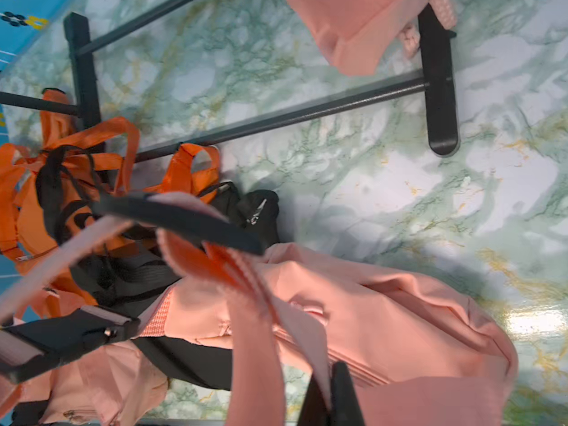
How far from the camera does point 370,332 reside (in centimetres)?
25.6

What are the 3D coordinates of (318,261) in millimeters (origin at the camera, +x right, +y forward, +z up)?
(38, 308, -46)

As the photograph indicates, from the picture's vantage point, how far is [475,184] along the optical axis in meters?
0.269

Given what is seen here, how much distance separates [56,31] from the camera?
1.929 ft

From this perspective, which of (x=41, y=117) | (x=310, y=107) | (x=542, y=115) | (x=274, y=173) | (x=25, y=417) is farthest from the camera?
(x=41, y=117)

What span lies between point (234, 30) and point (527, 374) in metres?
0.480

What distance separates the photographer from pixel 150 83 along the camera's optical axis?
18.72 inches

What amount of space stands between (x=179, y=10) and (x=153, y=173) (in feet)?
0.723

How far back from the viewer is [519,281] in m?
0.256

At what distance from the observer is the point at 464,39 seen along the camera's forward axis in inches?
10.48

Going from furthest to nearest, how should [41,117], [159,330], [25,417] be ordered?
[41,117] > [25,417] > [159,330]

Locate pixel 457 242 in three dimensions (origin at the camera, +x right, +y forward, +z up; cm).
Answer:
(17.2, 28.0, -2.7)

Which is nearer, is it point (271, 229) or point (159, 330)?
point (159, 330)

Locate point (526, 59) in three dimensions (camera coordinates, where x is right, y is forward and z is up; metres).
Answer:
(0.214, 0.242, 0.127)

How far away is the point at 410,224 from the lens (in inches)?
11.86

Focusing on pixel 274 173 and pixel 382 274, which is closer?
pixel 382 274

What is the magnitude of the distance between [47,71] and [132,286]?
448mm

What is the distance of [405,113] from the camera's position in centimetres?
29.7

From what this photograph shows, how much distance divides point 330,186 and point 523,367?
0.249 metres

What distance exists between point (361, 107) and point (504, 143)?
5.55 inches

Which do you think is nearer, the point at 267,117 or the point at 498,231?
the point at 498,231

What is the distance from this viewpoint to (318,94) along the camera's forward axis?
0.343m

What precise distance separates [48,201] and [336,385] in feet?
1.881
